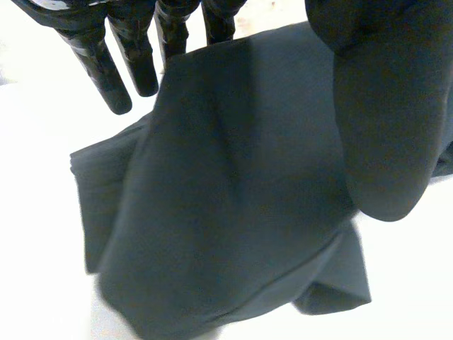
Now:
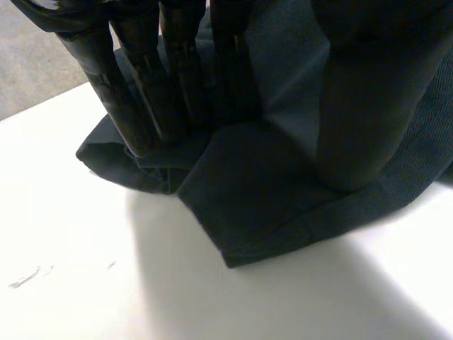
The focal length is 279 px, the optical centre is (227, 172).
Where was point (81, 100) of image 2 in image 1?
[94, 96]
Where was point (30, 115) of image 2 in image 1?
[46, 92]
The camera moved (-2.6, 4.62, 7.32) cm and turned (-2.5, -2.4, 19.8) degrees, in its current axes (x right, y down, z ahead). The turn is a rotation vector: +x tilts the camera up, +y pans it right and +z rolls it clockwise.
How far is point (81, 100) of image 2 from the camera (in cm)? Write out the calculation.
Match in image 1: (94, 96)
Lens distortion: small
Without the rotation = (94, 96) rotated by (2.5, 2.4, -19.8) degrees = (87, 132)
Shift in y = 132 - 100 = 32 px
Pixels from centre = 132 - 172 = -40 px
Depth = (focal length * move down - pixels from centre * move ahead) / shift = (279 * 4.62 - (-40) * 7.32) / 32 = (1288.98 - (-292.8)) / 32 = 1581.78 / 32 = 49.4 cm
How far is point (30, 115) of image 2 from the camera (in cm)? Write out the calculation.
Match in image 1: (46, 92)
Lens distortion: small
Without the rotation = (46, 92) rotated by (2.5, 2.4, -19.8) degrees = (43, 145)
Shift in y = 145 - 115 = 30 px
Pixels from centre = 145 - 172 = -27 px
Depth = (focal length * move down - pixels from centre * move ahead) / shift = (279 * 4.62 - (-27) * 7.32) / 30 = (1288.98 - (-197.64)) / 30 = 1486.62 / 30 = 49.6 cm
